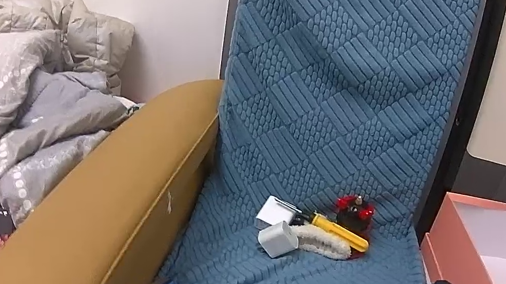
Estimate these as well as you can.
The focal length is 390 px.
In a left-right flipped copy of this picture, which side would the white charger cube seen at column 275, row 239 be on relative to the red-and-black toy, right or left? right
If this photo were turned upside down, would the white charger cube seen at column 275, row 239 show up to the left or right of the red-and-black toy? right
